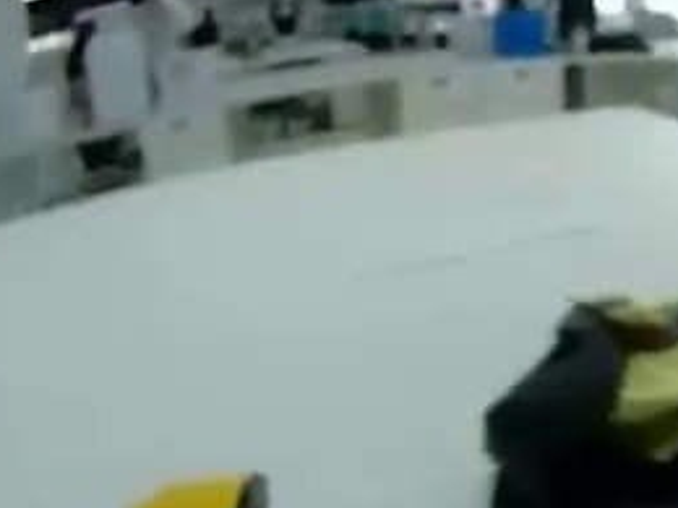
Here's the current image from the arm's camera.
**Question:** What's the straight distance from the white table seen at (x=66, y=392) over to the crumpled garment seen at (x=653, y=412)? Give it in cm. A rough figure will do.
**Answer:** 48 centimetres.

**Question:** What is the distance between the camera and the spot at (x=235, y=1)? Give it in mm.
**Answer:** 5830 millimetres.

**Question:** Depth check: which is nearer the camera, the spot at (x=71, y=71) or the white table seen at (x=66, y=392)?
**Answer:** The white table seen at (x=66, y=392).

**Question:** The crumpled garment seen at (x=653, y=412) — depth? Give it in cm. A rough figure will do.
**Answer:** 24 centimetres.

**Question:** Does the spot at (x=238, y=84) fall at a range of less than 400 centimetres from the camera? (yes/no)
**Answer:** Yes.

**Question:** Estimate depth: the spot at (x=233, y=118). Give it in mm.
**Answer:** 2416 millimetres.

